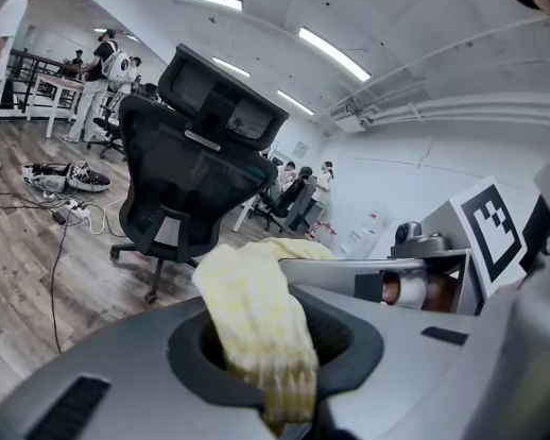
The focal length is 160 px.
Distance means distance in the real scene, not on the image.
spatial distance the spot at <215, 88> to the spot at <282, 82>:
530 cm
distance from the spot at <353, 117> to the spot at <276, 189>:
259 cm
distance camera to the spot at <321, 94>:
354 cm
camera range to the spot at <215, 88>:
23 cm
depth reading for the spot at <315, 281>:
10 cm
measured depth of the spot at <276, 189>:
251 cm
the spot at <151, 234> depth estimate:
56 cm
